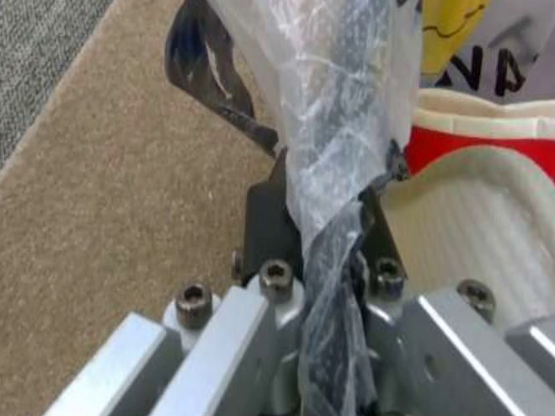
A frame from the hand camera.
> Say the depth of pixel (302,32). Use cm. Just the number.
10.1
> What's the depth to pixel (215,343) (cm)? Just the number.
7.9
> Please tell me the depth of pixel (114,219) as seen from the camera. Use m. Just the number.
0.317
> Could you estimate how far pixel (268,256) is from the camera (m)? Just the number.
0.107
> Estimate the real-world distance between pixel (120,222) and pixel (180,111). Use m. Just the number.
0.092
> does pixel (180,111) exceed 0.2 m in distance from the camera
yes
